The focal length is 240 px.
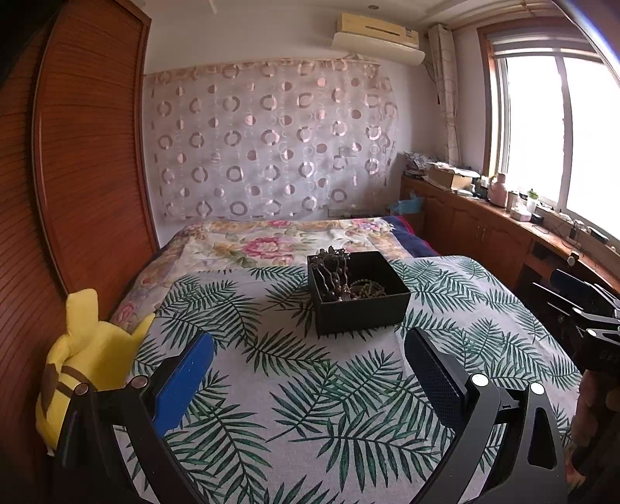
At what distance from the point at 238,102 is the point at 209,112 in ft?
0.86

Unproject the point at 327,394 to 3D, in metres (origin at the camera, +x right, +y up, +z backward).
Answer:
(0.020, -0.145, -0.235)

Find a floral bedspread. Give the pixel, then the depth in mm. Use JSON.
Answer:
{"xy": [271, 242], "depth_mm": 1273}

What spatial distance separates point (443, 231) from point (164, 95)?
8.778 feet

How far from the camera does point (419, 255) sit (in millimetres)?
1133

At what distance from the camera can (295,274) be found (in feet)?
1.48

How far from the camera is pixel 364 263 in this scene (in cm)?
40.9

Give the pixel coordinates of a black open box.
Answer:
(359, 295)

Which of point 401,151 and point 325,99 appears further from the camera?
point 401,151

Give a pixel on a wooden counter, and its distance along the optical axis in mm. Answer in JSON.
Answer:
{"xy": [504, 221], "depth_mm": 1063}

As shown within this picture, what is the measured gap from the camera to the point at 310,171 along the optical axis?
6.702 ft

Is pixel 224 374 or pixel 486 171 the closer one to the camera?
pixel 224 374

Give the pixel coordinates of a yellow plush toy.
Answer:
(81,361)

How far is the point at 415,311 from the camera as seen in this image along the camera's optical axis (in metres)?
0.35

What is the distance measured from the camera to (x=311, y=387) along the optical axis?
0.24 metres

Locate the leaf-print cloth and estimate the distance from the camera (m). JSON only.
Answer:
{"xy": [295, 392], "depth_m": 0.238}

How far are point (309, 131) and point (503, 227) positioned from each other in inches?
66.70

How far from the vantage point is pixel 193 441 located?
17.1 centimetres

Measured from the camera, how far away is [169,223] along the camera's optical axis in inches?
78.94

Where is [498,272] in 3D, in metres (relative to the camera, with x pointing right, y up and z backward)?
(1.183, -0.055, -1.151)

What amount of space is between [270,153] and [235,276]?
1.77 metres

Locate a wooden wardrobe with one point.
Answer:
(78,163)
